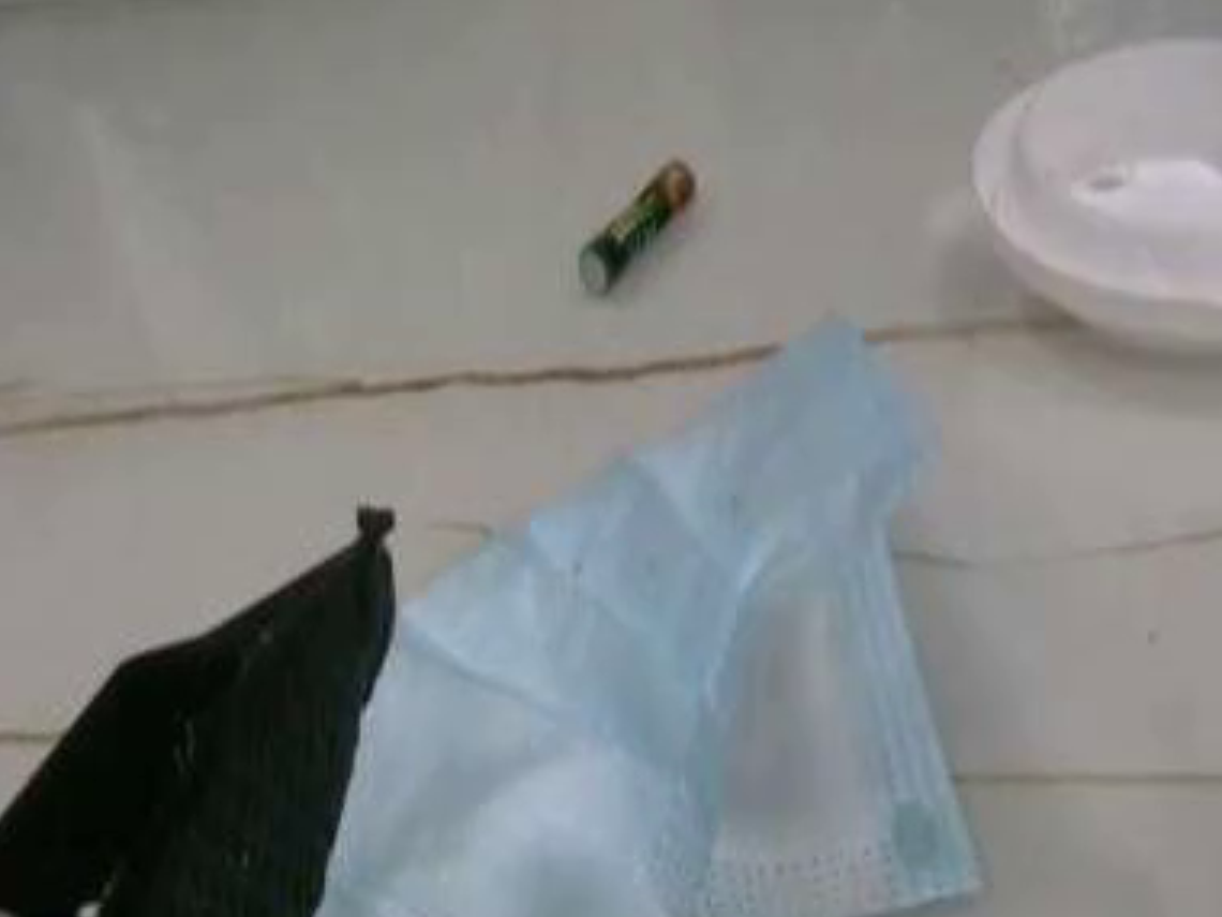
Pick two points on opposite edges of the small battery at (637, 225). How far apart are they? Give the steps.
Physical size ≈ 4.1 cm
Edges: (582, 284), (690, 169)
Size in pixels = √((690 − 582)² + (284 − 169)²) = 158 px
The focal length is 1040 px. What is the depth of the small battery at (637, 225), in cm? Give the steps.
Depth = focal length × physical size ÷ size in pixels = 1040 × 4.1 ÷ 158 = 27.0 cm
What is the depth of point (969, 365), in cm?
21.4
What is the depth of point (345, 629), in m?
0.105
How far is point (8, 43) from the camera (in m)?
0.531
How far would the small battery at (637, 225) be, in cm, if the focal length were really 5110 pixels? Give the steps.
Depth = focal length × physical size ÷ size in pixels = 5110 × 4.1 ÷ 158 = 132.6 cm
